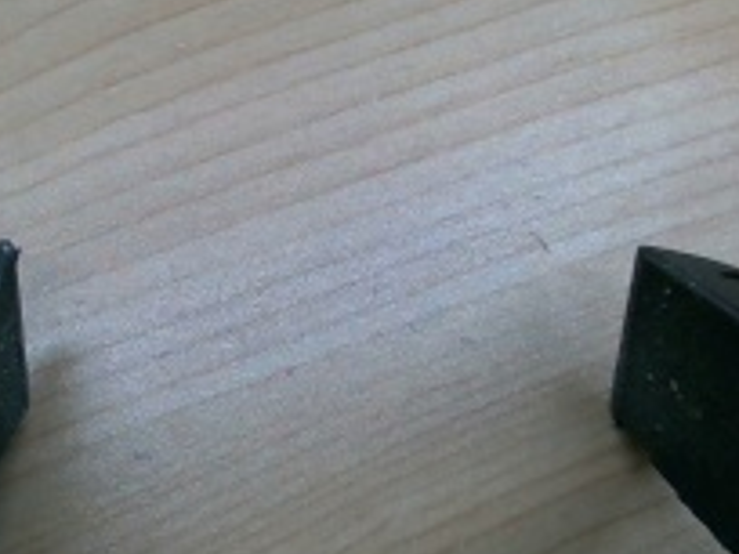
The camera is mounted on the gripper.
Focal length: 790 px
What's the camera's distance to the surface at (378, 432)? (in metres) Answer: 0.107 metres.
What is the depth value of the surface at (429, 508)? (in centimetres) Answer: 10.4 centimetres.
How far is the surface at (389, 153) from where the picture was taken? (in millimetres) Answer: 127 millimetres.
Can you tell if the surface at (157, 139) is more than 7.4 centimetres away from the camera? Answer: Yes.
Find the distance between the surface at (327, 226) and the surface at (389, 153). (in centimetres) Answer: 1.7 centimetres.
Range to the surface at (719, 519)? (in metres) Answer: 0.084 metres.
